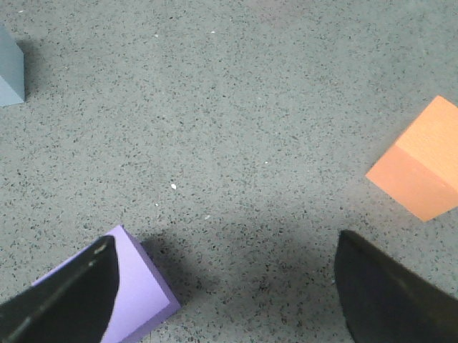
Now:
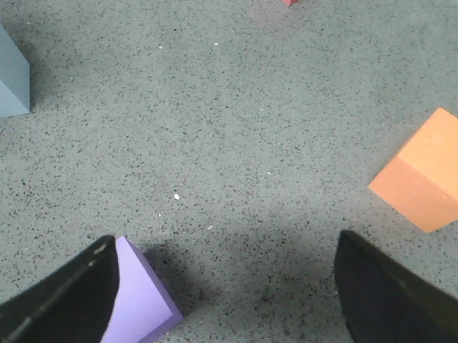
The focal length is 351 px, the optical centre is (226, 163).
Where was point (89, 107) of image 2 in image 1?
[84, 96]
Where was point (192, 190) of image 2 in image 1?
[189, 180]
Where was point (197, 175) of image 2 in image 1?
[194, 165]
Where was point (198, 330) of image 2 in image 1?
[196, 318]
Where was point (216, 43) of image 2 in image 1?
[213, 32]
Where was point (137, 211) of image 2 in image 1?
[133, 200]
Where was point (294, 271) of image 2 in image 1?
[291, 260]
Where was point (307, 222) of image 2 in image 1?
[304, 211]
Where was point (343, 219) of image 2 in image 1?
[341, 208]
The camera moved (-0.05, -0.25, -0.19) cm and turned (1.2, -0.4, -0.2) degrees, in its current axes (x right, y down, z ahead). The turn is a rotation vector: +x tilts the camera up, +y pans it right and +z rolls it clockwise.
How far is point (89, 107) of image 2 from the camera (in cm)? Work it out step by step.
Same point in image 1: (84, 96)
Lens distortion: small
Corrected for the turn = (84, 96) rotated by (-1.2, 0.4, 0.2) degrees = (88, 103)
Disparity in y = 103 - 107 = -4 px, too small to triangulate
Depth ~ 34.1 cm
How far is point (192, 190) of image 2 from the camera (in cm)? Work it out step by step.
Same point in image 1: (189, 180)
Lens distortion: small
Corrected for the turn = (189, 180) rotated by (-1.2, 0.4, 0.2) degrees = (191, 187)
Disparity in y = 187 - 190 = -3 px, too small to triangulate
Depth ~ 30.6 cm
